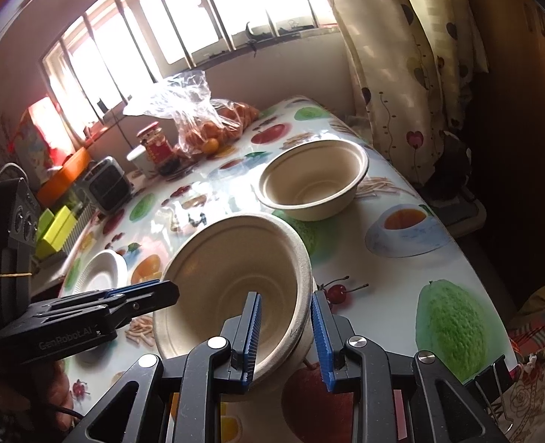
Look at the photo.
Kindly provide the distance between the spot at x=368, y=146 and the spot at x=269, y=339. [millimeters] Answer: 319 mm
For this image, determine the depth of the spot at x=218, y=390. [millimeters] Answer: 61 mm
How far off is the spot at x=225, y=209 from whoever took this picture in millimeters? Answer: 343 mm
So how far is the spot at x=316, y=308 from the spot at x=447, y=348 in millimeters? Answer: 127 mm
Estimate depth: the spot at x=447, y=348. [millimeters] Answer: 119 mm
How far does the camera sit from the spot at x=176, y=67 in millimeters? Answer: 641 mm
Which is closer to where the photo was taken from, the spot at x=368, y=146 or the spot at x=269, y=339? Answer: The spot at x=269, y=339
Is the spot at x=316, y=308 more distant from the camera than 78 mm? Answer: Yes
